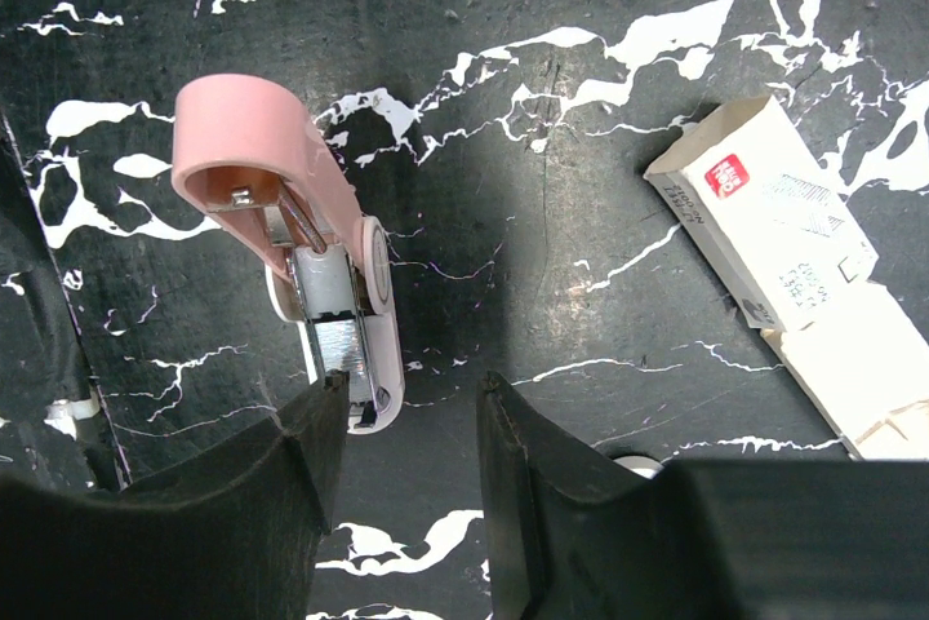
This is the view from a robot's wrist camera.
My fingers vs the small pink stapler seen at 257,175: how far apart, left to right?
Left 2.3 cm.
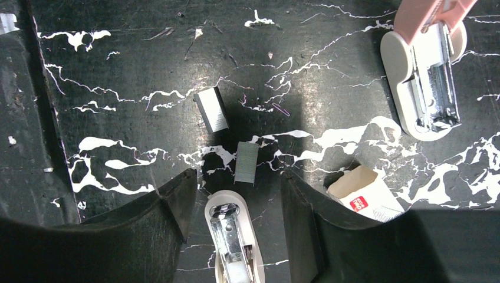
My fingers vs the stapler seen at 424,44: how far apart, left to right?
Right 9.1 cm.
